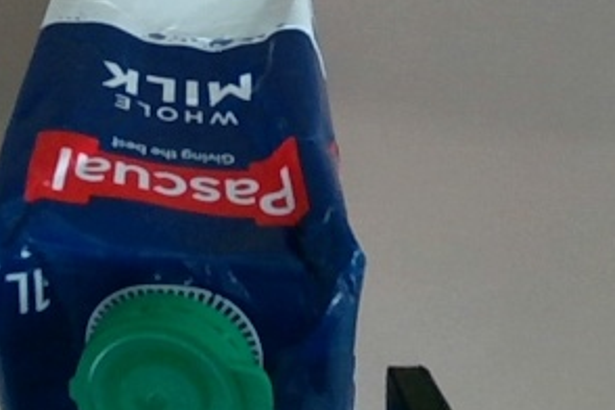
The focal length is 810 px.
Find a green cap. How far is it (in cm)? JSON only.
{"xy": [170, 381], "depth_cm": 13.4}
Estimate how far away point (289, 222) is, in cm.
14.6
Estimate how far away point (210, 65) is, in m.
0.19
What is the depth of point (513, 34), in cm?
33.6
